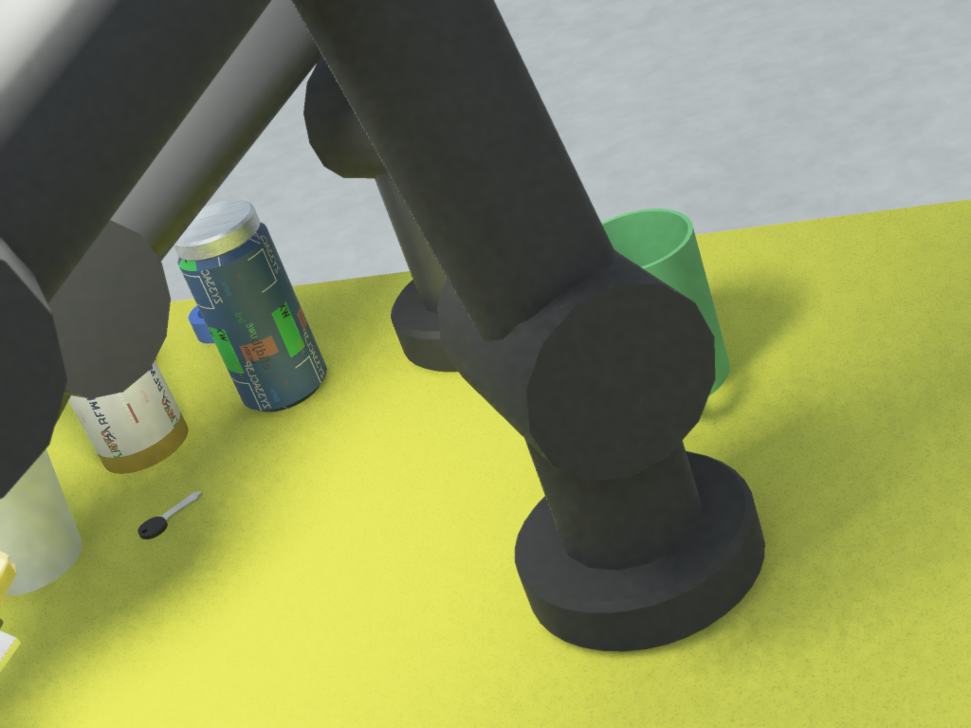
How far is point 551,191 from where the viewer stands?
69.0cm

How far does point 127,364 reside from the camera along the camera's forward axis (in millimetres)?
809

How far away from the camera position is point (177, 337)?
1.267 meters

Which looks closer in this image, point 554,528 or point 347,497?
point 554,528

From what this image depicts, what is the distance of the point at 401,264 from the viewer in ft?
8.877

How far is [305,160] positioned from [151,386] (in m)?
2.229

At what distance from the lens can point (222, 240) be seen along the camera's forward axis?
1.040m

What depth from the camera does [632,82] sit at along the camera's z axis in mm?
3077

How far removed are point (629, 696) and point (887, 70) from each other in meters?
2.214

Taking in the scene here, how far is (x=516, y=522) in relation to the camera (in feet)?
3.001

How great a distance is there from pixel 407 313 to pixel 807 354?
0.963 feet

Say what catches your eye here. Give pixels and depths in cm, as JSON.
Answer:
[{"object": "jar", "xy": [250, 306], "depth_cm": 106.3}]

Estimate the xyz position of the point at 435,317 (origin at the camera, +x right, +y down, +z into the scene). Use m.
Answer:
(-0.035, -0.033, 1.085)

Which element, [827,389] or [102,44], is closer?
[102,44]

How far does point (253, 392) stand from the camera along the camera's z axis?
1.102 meters

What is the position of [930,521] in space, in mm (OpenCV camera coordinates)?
(234, 83, 806)

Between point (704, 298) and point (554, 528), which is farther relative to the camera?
point (704, 298)

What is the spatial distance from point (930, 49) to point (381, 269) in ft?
3.515
